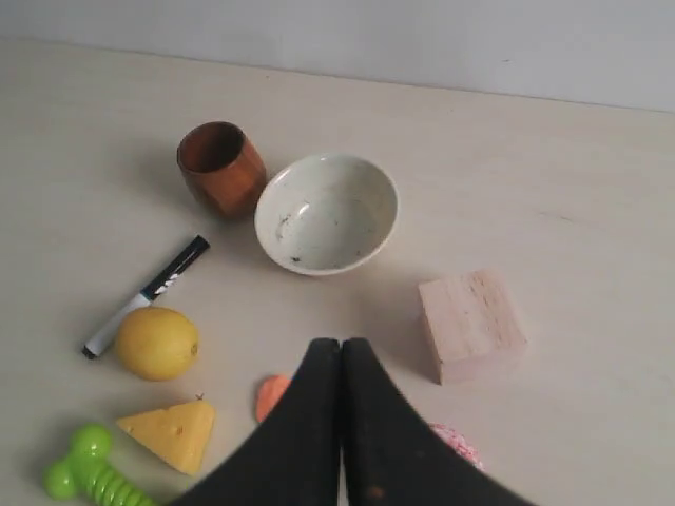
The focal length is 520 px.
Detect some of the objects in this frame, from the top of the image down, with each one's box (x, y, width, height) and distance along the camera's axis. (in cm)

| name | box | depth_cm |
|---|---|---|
| brown cup | [177, 122, 90, 96] | 53.0 |
| white bowl | [255, 154, 144, 121] | 50.4 |
| black and white marker | [82, 235, 128, 124] | 47.3 |
| pink block | [419, 269, 107, 115] | 36.7 |
| yellow lemon | [115, 307, 83, 74] | 41.2 |
| yellow cheese wedge | [117, 401, 98, 74] | 39.0 |
| green bone toy | [44, 424, 113, 82] | 39.7 |

